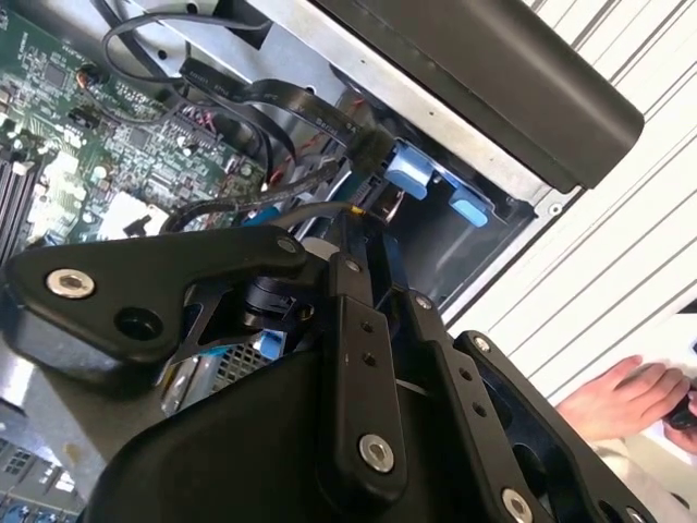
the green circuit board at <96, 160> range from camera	30.3 centimetres.
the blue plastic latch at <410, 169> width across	1.6 centimetres.
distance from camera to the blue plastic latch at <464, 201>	16.8 centimetres.
